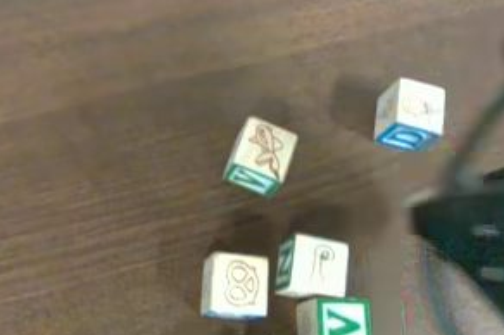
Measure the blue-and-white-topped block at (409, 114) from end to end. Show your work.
True size: about 4.2 cm
Opposite edges: (407, 149), (412, 80)
Size in pixels = sqrt((412 - 407)^2 + (149 - 80)^2) = 69 px
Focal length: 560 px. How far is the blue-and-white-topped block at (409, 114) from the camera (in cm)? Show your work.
Depth = focal length * true size / size in pixels = 560 * 4.2 / 69 = 34.1 cm
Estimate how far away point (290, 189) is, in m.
0.343
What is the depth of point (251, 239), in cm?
33.1
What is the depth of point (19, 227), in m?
0.314
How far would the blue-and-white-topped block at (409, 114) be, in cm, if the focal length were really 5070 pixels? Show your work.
Depth = focal length * true size / size in pixels = 5070 * 4.2 / 69 = 308.6 cm
